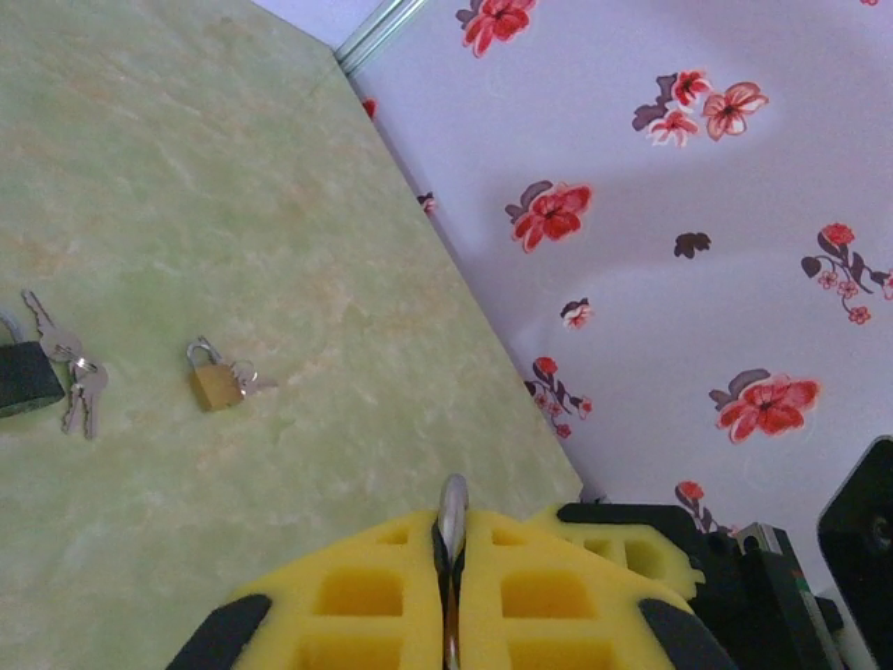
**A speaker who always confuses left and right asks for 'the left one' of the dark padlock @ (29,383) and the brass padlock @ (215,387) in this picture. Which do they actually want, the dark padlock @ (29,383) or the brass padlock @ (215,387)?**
The brass padlock

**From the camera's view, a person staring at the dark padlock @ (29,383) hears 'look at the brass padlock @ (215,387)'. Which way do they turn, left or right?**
Right

